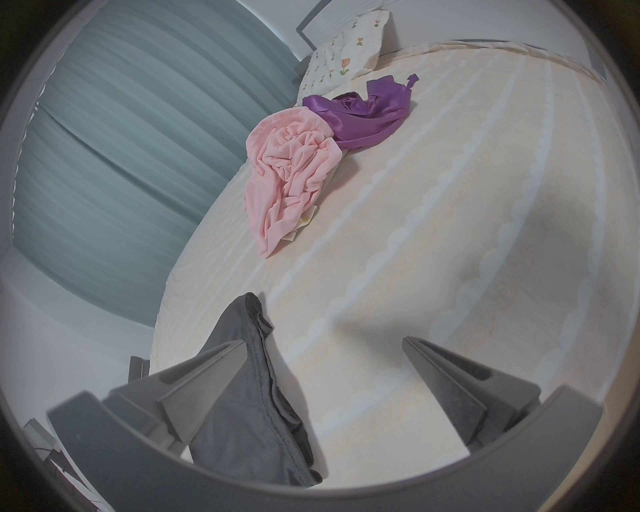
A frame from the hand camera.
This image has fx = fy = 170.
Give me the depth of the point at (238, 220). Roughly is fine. 45 cm
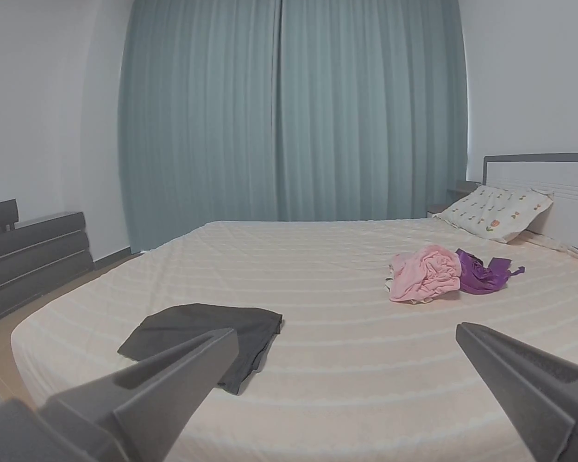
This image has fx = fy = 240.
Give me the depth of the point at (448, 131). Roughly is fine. 157 cm
